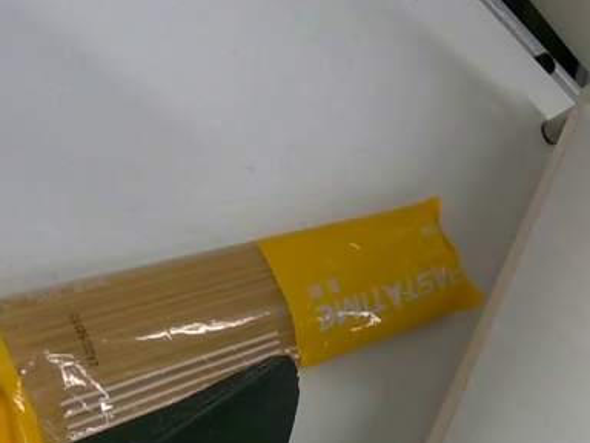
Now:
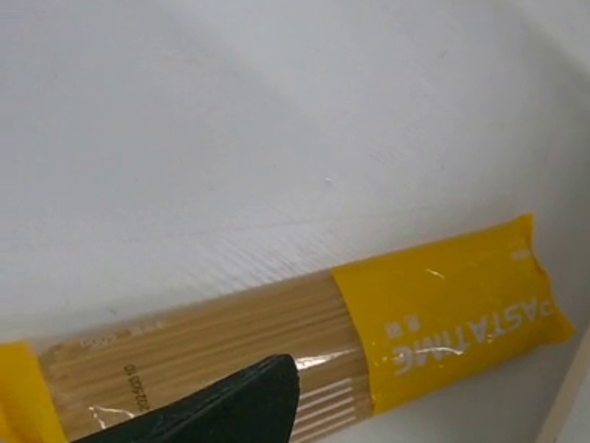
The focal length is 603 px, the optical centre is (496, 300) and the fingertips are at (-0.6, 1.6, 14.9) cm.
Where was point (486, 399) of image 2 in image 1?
[406, 359]
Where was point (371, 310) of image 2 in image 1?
[294, 275]
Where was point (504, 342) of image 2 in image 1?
[418, 305]
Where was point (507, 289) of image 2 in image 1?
[419, 259]
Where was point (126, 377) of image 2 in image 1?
[72, 325]
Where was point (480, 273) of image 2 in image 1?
[393, 244]
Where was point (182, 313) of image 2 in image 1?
[120, 274]
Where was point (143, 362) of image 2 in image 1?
[87, 314]
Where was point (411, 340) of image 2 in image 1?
[331, 300]
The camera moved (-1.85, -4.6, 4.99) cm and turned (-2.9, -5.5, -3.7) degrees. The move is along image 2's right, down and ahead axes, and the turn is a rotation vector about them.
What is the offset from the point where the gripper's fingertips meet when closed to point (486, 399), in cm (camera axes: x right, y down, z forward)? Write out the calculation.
Match in image 1: (406, 359)
Lens distortion: small
Corrected for the turn = (406, 359) rotated by (2.9, 5.5, 3.7) degrees = (462, 324)
Parallax in y = 324 - 399 = -75 px
Pixels from centre = 324 - 300 = 24 px
Depth = (focal length * move down - pixels from centre * move ahead) / parallax = (603 * (-4.6) - 24 * 4.99) / (-75) = (-2773.8 - 119.76) / (-75) = -2893.56 / (-75) = 38.6 cm
Right of the camera = (x - centre x) * depth / focal length = (486 - 496) * 38.6 / 603 = -0.6 cm
Down from the camera = (y - centre y) * depth / focal length = (399 - 300) * 38.6 / 603 = 6.3 cm
Offset = (right, down, depth) - fingertips = (-0.6, 6.3, 38.6) - (-0.6, 1.6, 14.9) = (0.0, 4.7, 23.7) cm
Would closing now pinch that exact spot? no
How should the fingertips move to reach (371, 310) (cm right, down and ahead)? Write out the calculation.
Match in image 1: (294, 275)
Lens distortion: small
Corrected for the turn = (294, 275) rotated by (2.9, 5.5, 3.7) degrees = (359, 235)
Parallax in y = 235 - 310 = -75 px
Pixels from centre = 235 - 300 = -65 px
Depth = (focal length * move down - pixels from centre * move ahead) / parallax = (603 * (-4.6) - (-65) * 4.99) / (-75) = (-2773.8 - (-324.35)) / (-75) = -2449.45 / (-75) = 32.7 cm
Right of the camera = (x - centre x) * depth / focal length = (371 - 496) * 32.7 / 603 = -6.8 cm
Down from the camera = (y - centre y) * depth / focal length = (310 - 300) * 32.7 / 603 = 0.5 cm
Offset = (right, down, depth) - fingertips = (-6.8, 0.5, 32.7) - (-0.6, 1.6, 14.9) = (-6.2, -1.1, 17.8) cm
Would closing now pinch that exact spot? no
